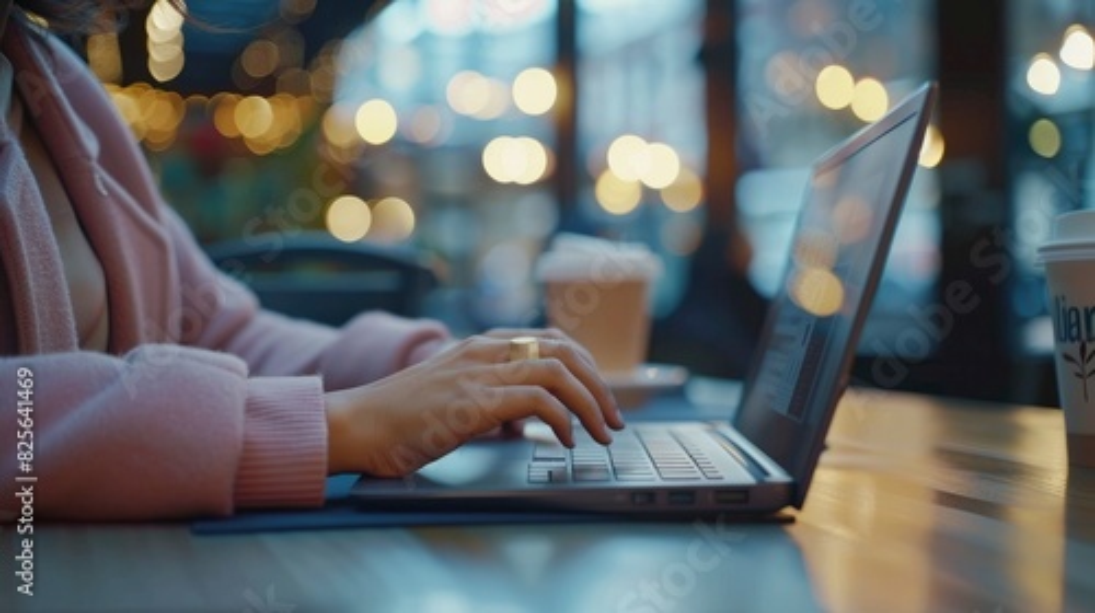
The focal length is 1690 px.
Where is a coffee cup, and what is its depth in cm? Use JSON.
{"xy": [601, 298], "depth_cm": 134.9}
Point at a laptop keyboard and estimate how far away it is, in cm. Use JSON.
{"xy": [627, 458], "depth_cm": 92.9}
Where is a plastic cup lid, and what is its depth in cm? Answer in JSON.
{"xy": [596, 259], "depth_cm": 135.8}
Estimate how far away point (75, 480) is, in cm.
82.7
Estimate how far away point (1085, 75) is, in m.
1.407
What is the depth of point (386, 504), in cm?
85.0
